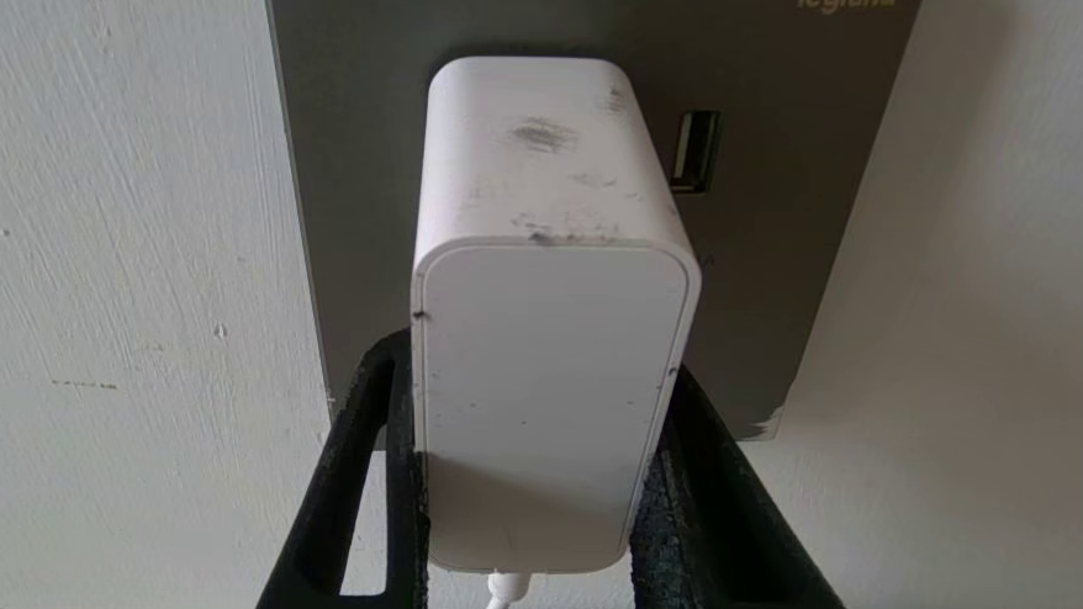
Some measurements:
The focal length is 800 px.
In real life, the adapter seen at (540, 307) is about 7.4 cm long.
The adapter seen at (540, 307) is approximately 3.1 cm in width.
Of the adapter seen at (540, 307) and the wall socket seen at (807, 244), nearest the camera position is the adapter.
